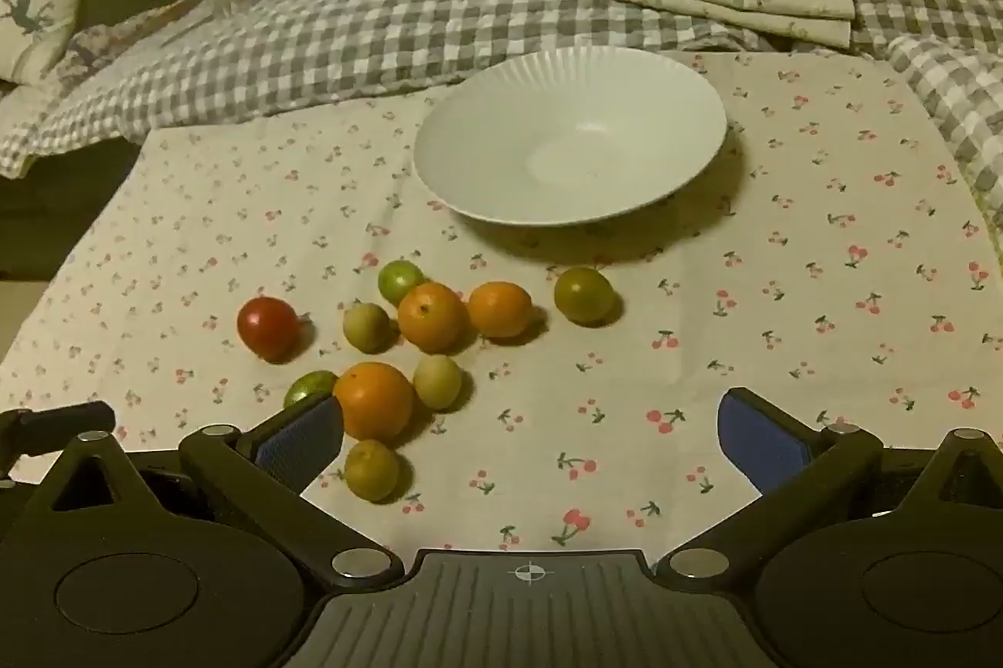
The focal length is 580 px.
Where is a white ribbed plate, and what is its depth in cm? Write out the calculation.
Location: (576, 134)
Edges: (414, 160), (724, 111)
Span in the image = √((724 - 414)² + (160 - 111)²) = 314 px
Physical span ≈ 21.1 cm
Depth = focal length · physical span / span in the image = 580 · 21.1 / 314 = 39.0 cm
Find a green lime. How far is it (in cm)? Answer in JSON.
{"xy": [399, 277], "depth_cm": 33.4}
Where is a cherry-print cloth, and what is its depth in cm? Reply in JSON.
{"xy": [824, 270], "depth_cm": 30.1}
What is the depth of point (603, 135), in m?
0.422
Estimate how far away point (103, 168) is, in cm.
64.4
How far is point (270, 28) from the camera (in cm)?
57.5
